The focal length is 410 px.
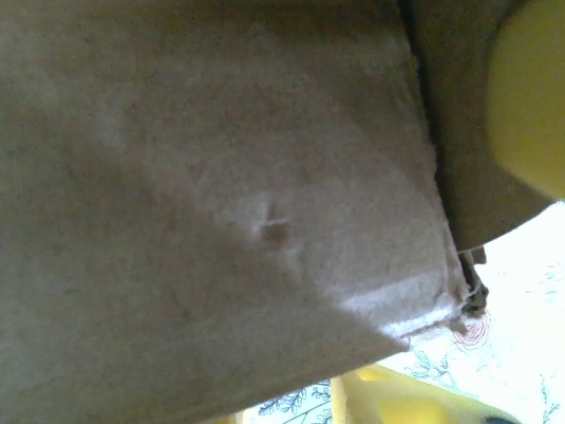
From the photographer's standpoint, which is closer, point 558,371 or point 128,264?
point 128,264

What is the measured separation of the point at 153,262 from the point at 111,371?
14 mm

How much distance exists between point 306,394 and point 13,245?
0.19m

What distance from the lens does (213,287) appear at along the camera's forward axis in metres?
0.05

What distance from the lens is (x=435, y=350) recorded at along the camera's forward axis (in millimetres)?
239

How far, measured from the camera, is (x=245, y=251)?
55 mm

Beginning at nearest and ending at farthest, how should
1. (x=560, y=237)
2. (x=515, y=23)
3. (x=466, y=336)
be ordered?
1. (x=515, y=23)
2. (x=466, y=336)
3. (x=560, y=237)

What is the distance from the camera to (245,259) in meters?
0.06

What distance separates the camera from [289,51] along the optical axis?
0.186 feet

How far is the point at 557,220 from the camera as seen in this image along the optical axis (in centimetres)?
29.6

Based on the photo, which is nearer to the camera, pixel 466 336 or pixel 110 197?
pixel 110 197

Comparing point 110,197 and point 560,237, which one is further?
point 560,237

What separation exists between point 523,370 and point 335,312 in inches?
10.40

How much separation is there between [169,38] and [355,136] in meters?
0.03

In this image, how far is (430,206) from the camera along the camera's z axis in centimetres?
6.1

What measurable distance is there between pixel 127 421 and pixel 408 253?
43mm

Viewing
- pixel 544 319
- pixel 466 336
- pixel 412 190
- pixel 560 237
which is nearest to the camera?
pixel 412 190

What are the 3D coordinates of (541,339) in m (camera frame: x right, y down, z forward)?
(0.173, 0.085, 0.268)

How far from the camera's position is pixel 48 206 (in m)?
0.05

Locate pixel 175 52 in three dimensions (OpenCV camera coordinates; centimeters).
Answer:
(-1.4, -2.0, 5.3)

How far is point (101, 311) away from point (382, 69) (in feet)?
0.16

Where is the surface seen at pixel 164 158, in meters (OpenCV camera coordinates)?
(-0.015, -0.007, 0.052)

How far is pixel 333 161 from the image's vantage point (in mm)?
58
